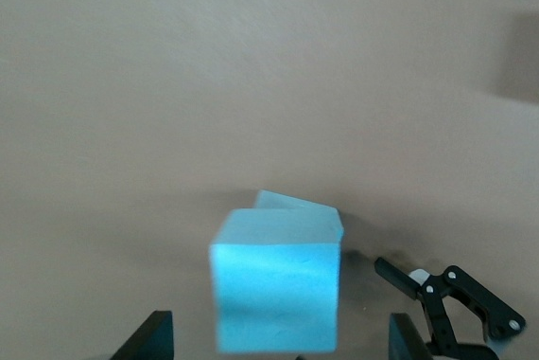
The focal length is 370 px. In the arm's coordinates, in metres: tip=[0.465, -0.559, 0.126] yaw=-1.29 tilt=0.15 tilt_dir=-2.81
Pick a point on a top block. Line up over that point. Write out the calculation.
Top block: pixel (276, 292)
Going straight down, the gripper lands at: (283, 307)
Error right in the image ≈ -0.003 m
Error up in the image ≈ 0.008 m
Image right, in the arm's axes = (cos(yaw), sin(yaw)) = (cos(-1.29), sin(-1.29)) = (0.277, -0.961)
Image up, in the arm's axes = (-sin(yaw), cos(yaw)) = (0.961, 0.277)
Move = error right × image right + error up × image up = -0.003 × (0.277, -0.961) + 0.008 × (0.961, 0.277) = (0.007, 0.005) m
Target = tip + move = (0.465, -0.559) + (0.007, 0.005) = (0.472, -0.554) m
Length of the move = √(0.007² + 0.005²) = 0.009 m
Lined up already (within 0.02 m)? 0.009 < 0.02, so yes
